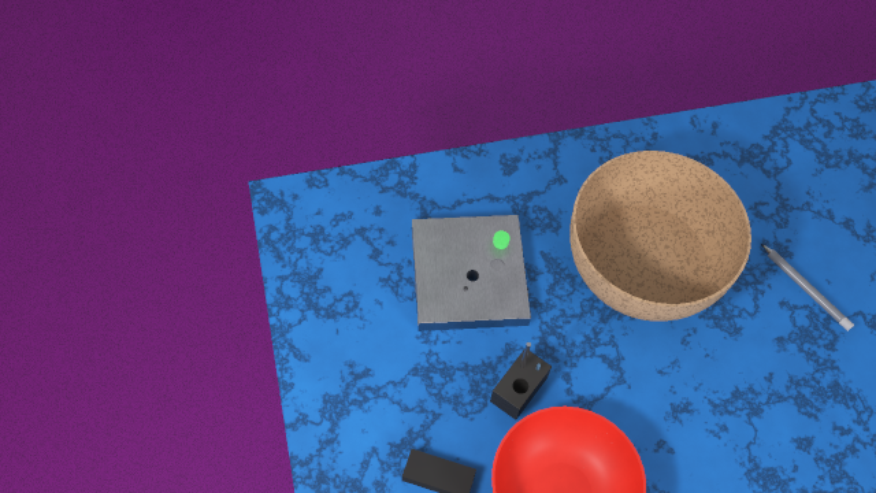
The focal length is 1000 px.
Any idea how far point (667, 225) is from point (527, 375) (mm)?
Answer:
About 284 mm
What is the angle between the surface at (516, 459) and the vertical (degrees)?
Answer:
About 45°
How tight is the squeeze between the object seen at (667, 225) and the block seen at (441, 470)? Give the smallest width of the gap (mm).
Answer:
About 241 mm
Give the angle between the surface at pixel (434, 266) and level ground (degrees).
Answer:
About 0°
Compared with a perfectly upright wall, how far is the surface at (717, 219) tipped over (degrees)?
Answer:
About 18°
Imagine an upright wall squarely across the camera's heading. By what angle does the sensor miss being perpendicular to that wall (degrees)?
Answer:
About 28°
